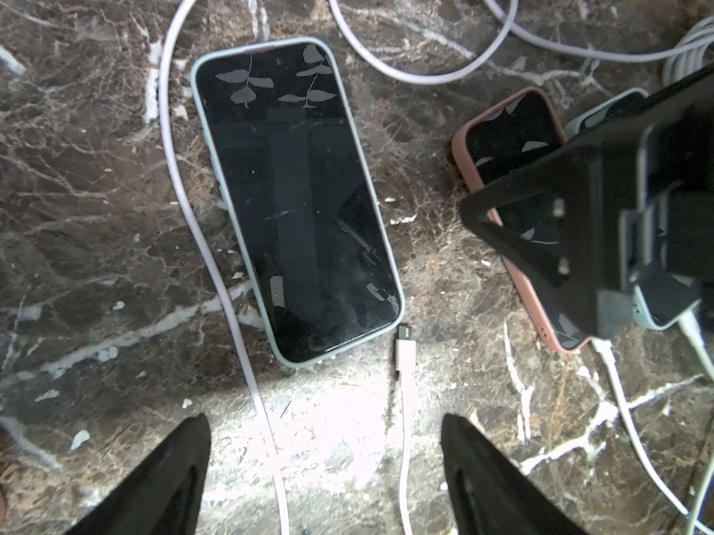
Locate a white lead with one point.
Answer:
(697, 338)

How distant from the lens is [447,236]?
0.188 metres

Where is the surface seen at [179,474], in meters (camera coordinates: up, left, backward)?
(-0.050, 0.046, -0.073)

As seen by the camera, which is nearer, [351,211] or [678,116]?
[678,116]

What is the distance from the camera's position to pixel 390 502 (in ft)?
0.564

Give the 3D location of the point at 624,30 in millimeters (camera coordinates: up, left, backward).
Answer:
(167, -199, -245)

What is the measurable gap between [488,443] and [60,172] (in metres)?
0.192

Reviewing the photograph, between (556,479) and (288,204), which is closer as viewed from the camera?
(288,204)

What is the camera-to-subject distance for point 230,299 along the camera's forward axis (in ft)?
0.468

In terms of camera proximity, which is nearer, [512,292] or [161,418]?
[161,418]

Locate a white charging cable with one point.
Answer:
(608, 360)

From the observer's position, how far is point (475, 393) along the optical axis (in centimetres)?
19.2

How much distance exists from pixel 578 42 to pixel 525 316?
18.8 centimetres

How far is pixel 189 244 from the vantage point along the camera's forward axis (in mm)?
139

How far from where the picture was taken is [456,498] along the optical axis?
93 mm

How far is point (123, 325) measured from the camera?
0.128m

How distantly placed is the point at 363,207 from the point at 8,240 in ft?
0.533

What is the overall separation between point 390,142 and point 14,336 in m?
0.203

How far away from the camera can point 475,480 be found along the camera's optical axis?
0.083m
